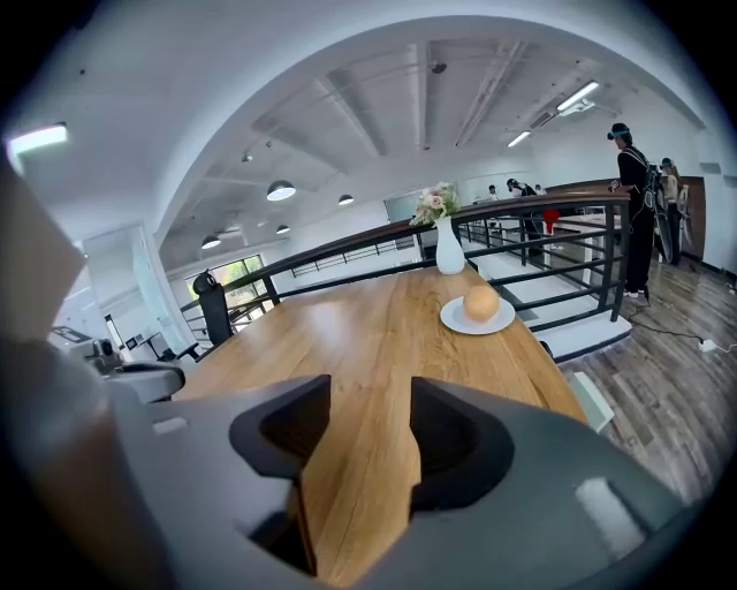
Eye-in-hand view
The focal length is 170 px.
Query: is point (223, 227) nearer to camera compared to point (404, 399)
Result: No.
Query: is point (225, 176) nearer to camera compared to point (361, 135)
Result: Yes.
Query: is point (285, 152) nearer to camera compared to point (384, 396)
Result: No.
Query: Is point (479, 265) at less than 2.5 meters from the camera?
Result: No.
